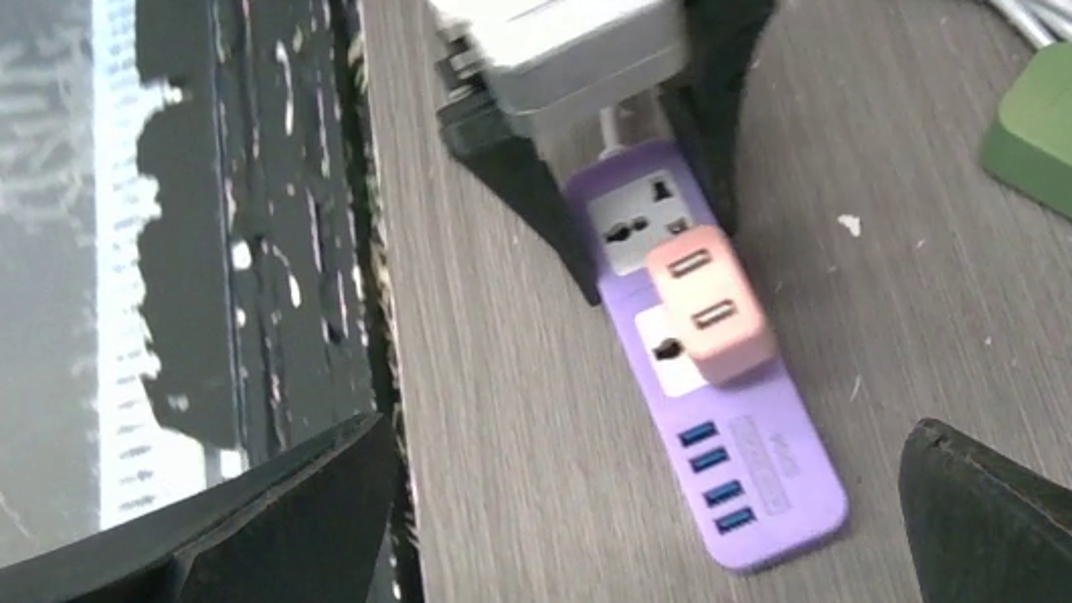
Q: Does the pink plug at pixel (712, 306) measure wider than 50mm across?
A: No
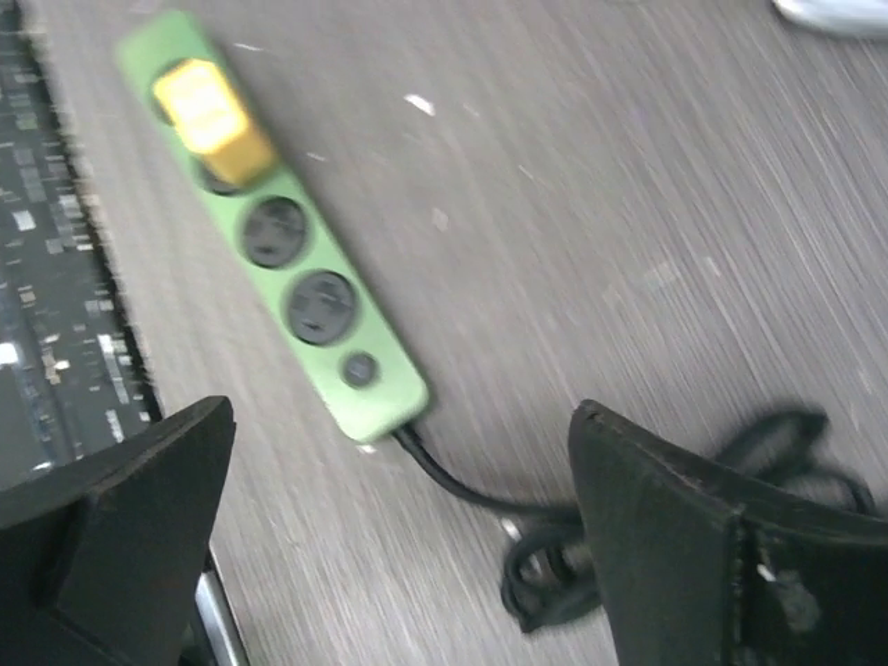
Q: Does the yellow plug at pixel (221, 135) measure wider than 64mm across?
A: No
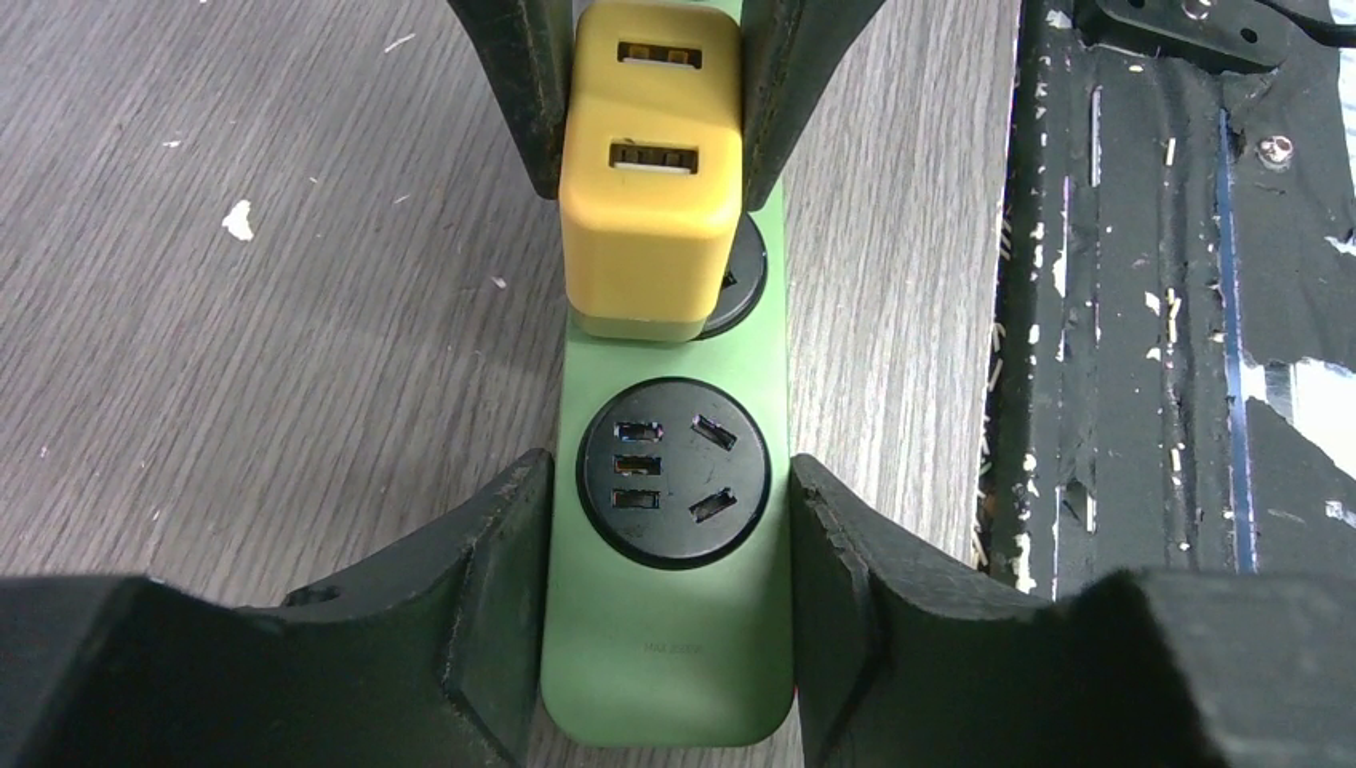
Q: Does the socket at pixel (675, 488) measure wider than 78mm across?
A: No
